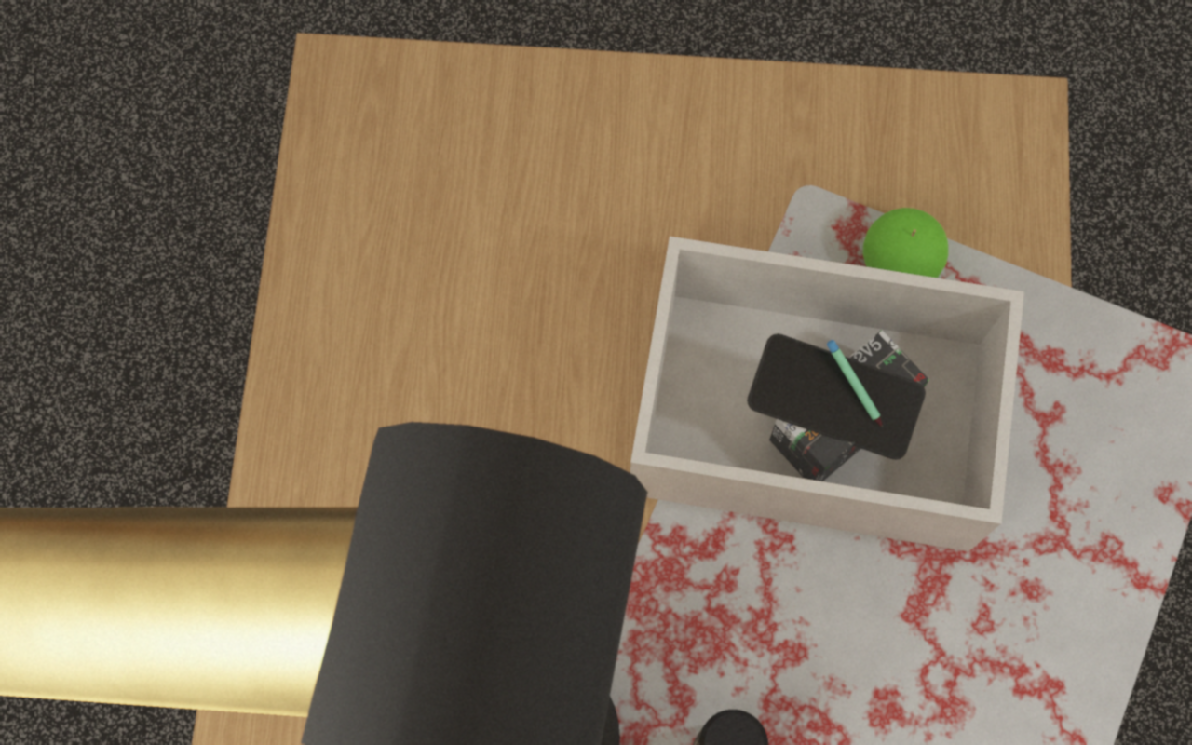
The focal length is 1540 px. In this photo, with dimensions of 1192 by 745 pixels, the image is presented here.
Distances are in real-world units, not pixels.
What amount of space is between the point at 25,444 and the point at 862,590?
129.0 cm

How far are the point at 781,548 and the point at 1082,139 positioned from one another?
1.153 m

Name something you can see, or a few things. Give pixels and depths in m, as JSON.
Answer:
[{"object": "phone", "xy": [831, 399], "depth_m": 1.290}]

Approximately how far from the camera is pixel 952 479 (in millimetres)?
1357

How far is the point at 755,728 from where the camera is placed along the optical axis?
1168 millimetres

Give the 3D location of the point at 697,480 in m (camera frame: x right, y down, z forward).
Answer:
(0.084, 0.090, 1.267)

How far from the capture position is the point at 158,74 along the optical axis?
228.5 cm

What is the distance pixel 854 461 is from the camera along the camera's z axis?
4.473 ft

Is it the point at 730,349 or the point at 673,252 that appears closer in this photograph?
the point at 673,252

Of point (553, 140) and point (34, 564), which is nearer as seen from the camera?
point (34, 564)

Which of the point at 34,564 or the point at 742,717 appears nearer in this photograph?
the point at 34,564

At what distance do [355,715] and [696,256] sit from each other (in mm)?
825

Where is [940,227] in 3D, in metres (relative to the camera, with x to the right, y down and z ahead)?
(0.307, -0.129, 1.369)

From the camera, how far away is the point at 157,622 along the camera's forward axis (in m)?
0.604

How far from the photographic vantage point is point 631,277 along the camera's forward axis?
1.422 m

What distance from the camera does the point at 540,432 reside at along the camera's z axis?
137.9 cm

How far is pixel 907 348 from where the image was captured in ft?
4.573

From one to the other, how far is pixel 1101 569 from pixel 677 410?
39.3 centimetres
